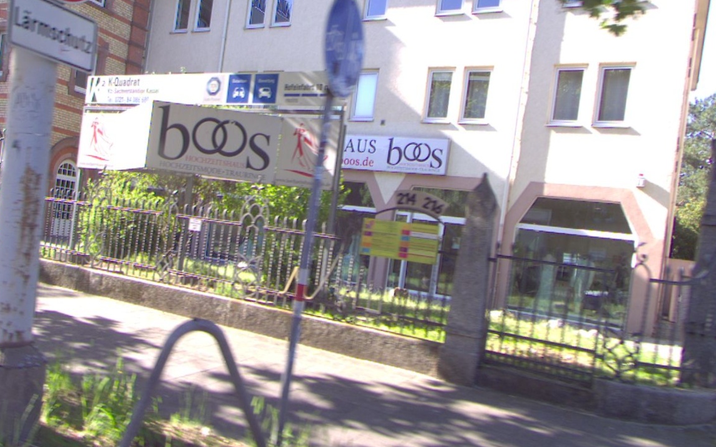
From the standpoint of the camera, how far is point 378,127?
62.6 feet

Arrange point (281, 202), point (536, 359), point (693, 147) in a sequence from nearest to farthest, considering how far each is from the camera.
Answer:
point (536, 359)
point (281, 202)
point (693, 147)

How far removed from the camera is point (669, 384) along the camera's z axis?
6.61m

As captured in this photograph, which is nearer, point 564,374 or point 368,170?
point 564,374

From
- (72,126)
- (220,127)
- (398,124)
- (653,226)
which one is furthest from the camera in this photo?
(72,126)

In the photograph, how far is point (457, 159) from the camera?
17.9 metres

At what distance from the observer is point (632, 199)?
15981 millimetres

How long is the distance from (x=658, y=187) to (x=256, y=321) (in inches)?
472

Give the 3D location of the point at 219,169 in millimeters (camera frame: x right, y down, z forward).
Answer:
(-2119, -784, 9253)

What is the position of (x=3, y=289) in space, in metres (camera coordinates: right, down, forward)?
(-5.08, 0.91, 8.37)

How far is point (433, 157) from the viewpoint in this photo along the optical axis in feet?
59.3

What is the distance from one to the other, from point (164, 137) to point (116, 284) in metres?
2.25

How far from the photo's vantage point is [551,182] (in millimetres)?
16816

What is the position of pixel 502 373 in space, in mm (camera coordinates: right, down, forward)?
(1404, 1424, 6216)

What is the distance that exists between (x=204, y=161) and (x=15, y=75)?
13.9m

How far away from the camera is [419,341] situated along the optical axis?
6646 mm

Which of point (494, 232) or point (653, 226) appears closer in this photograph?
point (494, 232)

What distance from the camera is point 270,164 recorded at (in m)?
9.29

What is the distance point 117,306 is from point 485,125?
12277 millimetres

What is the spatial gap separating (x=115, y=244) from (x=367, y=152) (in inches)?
353

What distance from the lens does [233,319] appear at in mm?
7633

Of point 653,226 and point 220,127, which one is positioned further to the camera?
point 653,226

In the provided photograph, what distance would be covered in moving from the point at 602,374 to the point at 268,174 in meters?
5.33
